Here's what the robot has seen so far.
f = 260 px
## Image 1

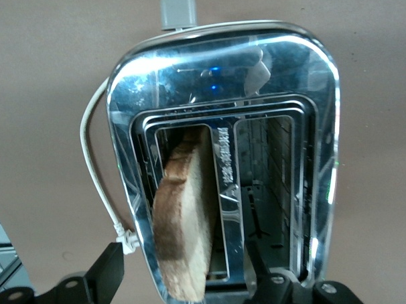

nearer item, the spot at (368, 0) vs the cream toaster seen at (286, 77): The cream toaster seen at (286, 77)
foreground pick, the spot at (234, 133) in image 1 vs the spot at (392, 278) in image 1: The spot at (234, 133) in image 1
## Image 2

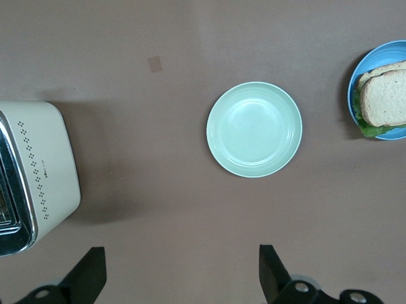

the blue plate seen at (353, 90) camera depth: 53.8 cm
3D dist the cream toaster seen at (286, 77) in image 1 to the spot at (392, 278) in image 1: 48.5 cm
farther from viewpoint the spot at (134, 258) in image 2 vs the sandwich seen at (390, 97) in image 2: The spot at (134, 258) in image 2
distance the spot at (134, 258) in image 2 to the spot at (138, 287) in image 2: 7.7 cm
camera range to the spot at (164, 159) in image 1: 18.0 cm
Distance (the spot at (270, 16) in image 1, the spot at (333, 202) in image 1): 22.5 cm
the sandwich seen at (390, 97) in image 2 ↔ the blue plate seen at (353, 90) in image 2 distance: 6.8 cm
